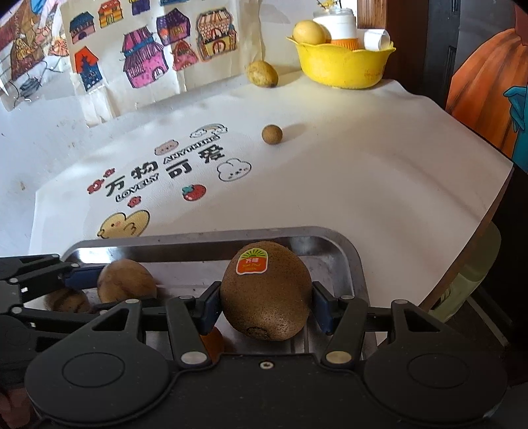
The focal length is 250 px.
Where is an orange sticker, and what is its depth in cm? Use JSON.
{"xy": [251, 261], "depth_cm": 12.3}
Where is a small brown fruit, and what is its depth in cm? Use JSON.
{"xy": [123, 279], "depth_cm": 16.1}
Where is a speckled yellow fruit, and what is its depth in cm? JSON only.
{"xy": [307, 32], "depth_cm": 32.3}
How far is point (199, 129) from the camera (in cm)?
36.2
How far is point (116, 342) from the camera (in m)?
0.056
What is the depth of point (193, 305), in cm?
9.9
